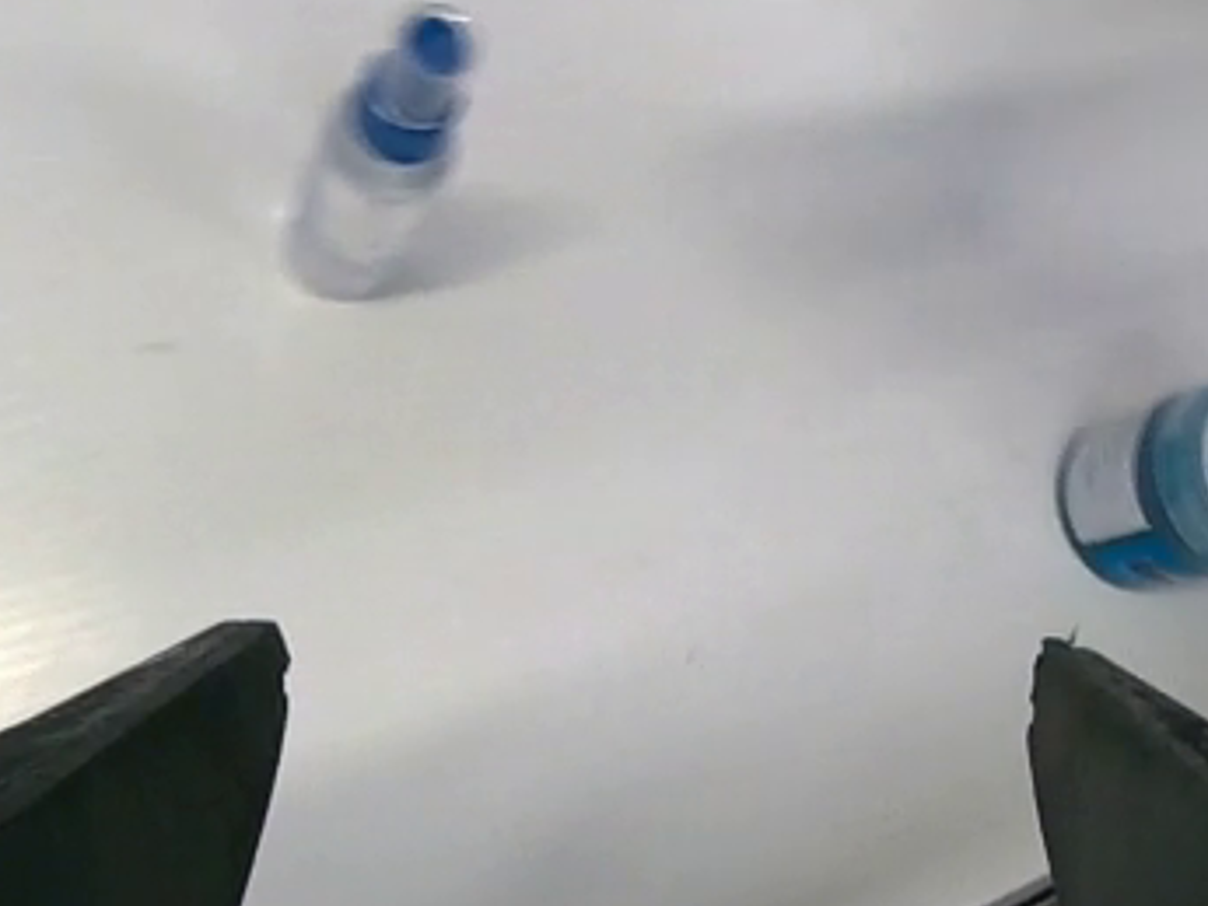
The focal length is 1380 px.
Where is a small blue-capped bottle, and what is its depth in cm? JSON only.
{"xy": [379, 162], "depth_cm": 31.4}
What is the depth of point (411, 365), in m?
0.40
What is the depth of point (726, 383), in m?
0.44
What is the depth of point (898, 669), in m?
0.45
